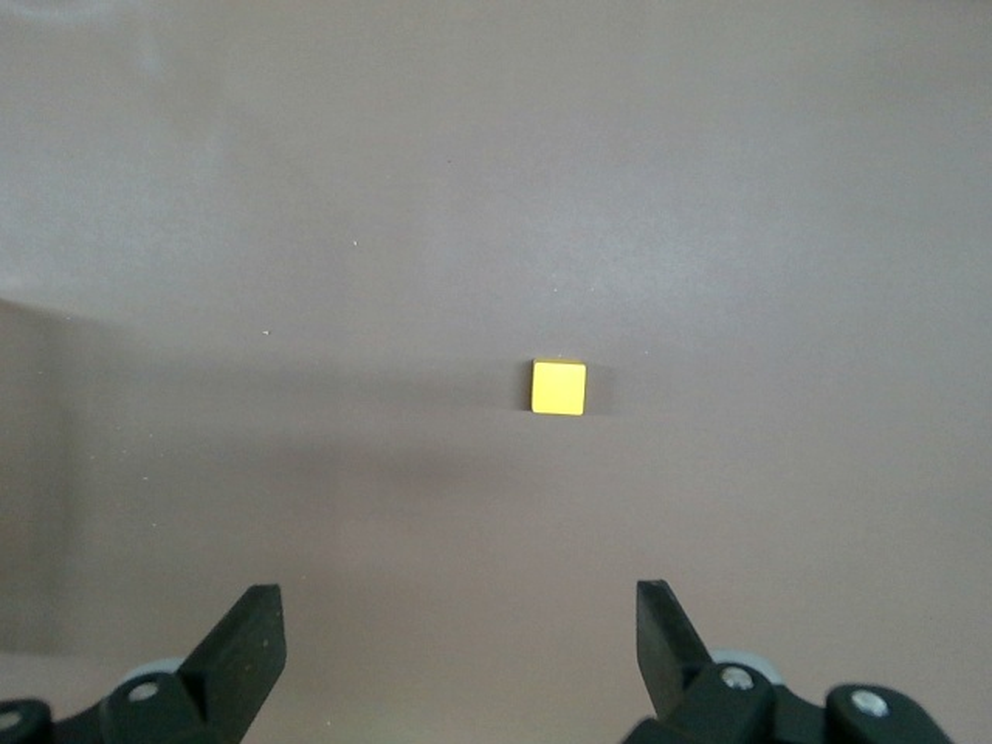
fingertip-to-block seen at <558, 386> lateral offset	3 inches to the right
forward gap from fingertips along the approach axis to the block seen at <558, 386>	17 inches
